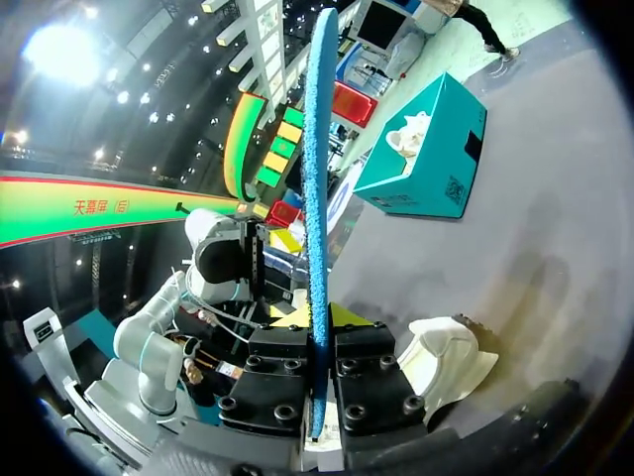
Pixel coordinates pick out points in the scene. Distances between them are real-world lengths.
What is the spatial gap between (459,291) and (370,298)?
278 mm

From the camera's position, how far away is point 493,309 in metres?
0.188

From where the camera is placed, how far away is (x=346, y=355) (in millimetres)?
72

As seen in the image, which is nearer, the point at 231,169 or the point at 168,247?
the point at 168,247

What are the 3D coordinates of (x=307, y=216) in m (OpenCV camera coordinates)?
(-0.005, -0.004, 0.070)

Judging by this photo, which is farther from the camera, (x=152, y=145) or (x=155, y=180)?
(x=155, y=180)

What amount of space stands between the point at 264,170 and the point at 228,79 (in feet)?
11.996

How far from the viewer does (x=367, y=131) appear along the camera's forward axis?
648.8 cm

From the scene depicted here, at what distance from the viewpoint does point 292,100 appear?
701.2 cm

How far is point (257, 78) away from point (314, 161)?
794.4 cm

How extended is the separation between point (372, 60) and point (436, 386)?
8039 mm

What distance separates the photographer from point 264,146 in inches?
289.48

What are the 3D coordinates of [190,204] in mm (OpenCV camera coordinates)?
(-4683, -844, 6453)

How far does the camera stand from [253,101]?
6082 millimetres

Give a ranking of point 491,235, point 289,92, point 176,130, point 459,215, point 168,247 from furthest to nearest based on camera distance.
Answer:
point 289,92 > point 168,247 > point 176,130 > point 459,215 > point 491,235

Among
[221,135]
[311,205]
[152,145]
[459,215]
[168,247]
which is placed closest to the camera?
[311,205]

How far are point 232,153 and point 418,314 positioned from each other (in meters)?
7.750

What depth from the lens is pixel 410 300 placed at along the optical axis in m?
0.368

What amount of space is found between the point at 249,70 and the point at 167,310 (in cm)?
775.0

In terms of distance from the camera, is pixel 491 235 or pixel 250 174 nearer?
pixel 491 235

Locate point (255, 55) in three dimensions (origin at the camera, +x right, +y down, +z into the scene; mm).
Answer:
(-2157, -5617, 4834)

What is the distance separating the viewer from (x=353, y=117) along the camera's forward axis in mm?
6593

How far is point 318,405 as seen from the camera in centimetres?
7.7
